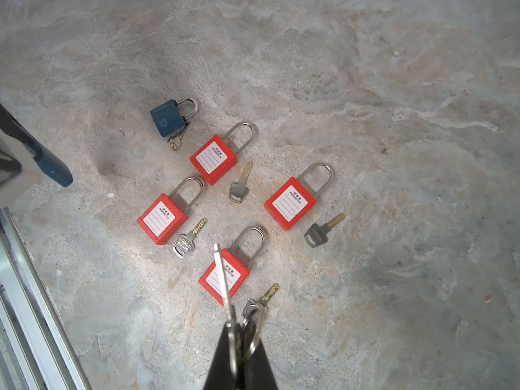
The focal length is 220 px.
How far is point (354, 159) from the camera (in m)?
0.274
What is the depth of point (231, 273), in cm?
24.5
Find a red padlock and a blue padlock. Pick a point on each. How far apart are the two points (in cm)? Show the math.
Red padlock: at (162, 218), depth ≈ 26.4 cm
Blue padlock: at (169, 120), depth ≈ 29.4 cm
Offset across the image ≈ 11.9 cm
Depth offset = 29.4 − 26.4 = 3.0 cm
Straight-line distance = √(offset across the image² + depth offset²) = √(11.9² + 3.0²) = 12.3 cm
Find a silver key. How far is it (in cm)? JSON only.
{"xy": [184, 245], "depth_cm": 27.4}
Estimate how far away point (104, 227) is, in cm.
29.1
